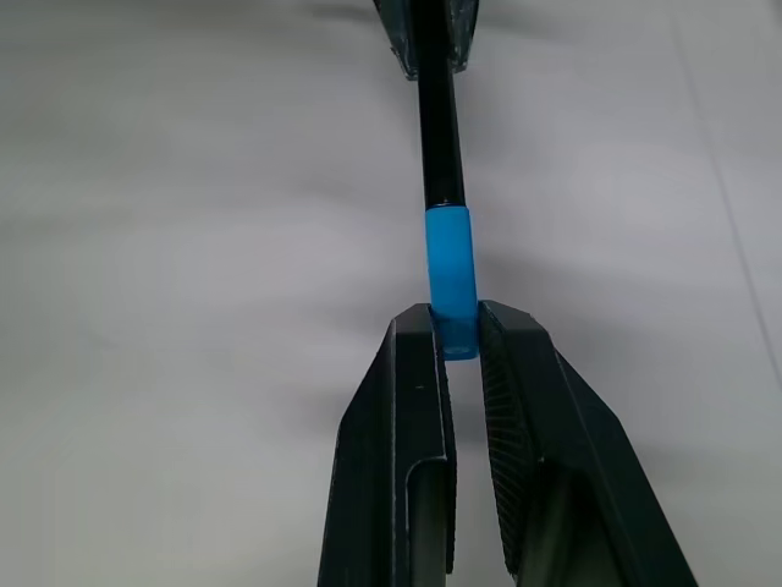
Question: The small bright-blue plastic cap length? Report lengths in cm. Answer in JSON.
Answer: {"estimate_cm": 3.2}

